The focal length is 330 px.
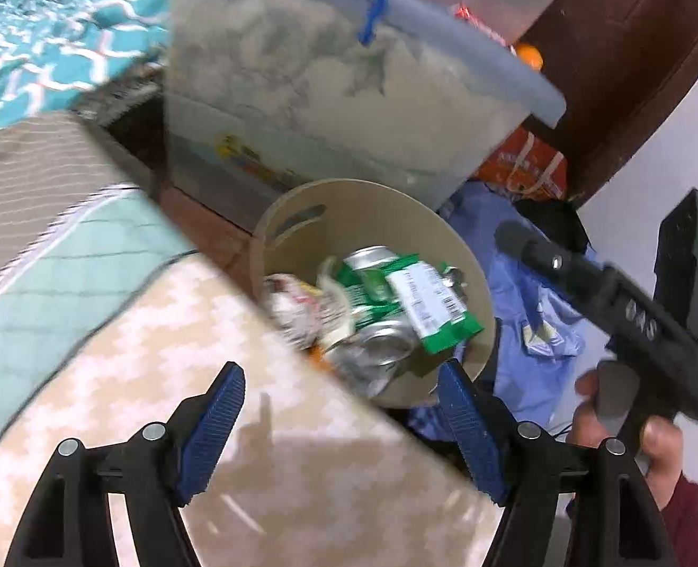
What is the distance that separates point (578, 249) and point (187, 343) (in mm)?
824

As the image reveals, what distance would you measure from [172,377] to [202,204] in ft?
1.362

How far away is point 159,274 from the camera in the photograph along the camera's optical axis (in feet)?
0.542

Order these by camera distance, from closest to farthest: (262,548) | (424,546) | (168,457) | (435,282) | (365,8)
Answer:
(168,457), (262,548), (424,546), (365,8), (435,282)

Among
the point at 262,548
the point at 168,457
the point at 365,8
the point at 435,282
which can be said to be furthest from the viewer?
the point at 435,282

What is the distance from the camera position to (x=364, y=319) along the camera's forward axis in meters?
0.272

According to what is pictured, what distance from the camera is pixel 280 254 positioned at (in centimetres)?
29.5

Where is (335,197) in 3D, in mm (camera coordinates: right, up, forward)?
(-13, 83, 305)

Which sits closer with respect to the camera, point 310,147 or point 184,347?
point 184,347

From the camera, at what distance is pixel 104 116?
28.7 centimetres

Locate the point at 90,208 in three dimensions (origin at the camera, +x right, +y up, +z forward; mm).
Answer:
(-179, 52, 168)

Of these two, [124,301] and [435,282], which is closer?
[124,301]

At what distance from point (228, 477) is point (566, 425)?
26.34 inches

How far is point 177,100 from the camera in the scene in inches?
13.02

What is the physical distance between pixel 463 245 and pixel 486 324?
0.086 m

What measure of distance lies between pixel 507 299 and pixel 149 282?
1.955 feet

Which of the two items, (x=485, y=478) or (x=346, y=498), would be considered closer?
(x=485, y=478)

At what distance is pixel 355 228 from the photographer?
13.24 inches

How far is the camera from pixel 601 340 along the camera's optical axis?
554mm

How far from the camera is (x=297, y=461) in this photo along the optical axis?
0.461ft

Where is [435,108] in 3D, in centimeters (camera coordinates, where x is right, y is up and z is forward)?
(7.5, 15.1, 24.4)

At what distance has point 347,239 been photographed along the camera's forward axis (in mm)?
342

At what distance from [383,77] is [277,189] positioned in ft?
0.631
